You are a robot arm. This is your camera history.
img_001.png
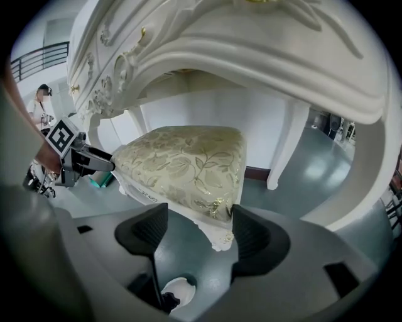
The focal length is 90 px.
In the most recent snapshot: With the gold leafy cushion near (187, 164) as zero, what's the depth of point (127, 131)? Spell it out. sixty-nine centimetres
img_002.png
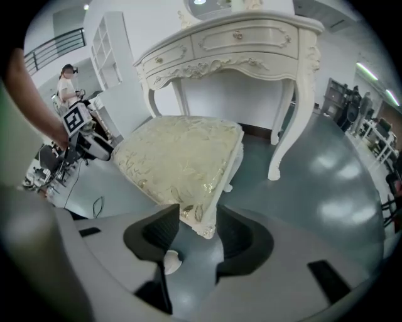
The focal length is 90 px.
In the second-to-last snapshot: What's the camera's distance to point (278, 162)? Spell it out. thirty-nine centimetres
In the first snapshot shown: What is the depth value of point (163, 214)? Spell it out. eight centimetres
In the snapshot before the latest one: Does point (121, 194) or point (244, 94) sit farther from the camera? point (121, 194)
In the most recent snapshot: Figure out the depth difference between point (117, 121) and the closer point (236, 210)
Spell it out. eighty-nine centimetres
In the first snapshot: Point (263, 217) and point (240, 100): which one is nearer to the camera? point (263, 217)
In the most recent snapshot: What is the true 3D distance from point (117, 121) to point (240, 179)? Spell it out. one hundred fifty-four centimetres
